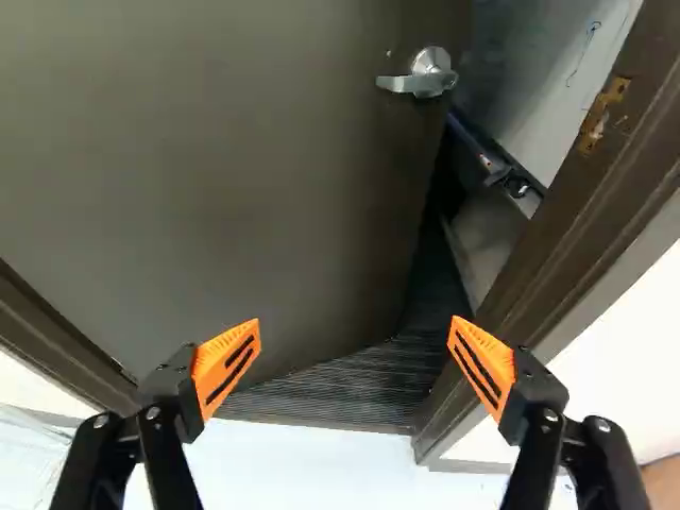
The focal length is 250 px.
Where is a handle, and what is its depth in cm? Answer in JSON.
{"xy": [426, 77], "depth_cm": 44.0}
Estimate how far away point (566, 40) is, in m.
0.676
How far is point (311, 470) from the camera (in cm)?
78.7
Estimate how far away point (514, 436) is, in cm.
11.3
